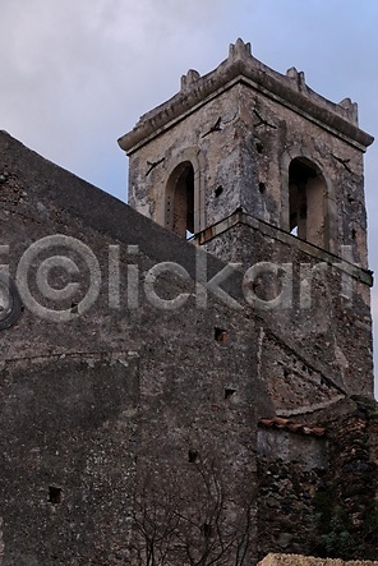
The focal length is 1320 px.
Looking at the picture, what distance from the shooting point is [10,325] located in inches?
553

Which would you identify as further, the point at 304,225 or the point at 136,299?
the point at 304,225

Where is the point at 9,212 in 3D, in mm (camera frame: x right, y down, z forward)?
(-1990, -779, 14606)

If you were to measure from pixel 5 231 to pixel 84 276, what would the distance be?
1.10 metres

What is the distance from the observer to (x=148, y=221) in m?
16.1

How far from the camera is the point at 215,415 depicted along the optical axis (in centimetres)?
1559

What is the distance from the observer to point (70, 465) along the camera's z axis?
10004mm

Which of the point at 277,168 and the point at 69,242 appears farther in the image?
the point at 277,168

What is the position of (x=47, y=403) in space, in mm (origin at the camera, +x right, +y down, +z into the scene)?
(-1092, 929, 10204)

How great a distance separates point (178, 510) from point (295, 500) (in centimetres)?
187

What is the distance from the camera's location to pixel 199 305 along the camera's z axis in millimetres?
16049

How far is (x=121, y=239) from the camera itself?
15539 millimetres

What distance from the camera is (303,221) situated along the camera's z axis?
81.2 ft

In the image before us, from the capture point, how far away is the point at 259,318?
62.9 feet

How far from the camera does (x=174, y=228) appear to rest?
2468 centimetres

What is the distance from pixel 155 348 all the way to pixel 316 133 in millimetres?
10435

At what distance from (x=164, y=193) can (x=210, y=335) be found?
914 cm

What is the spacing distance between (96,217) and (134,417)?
5.32m

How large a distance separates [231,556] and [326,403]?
4.56 metres

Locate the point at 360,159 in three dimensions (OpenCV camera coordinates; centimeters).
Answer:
(332, -240, 2552)

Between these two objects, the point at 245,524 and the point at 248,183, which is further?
the point at 248,183
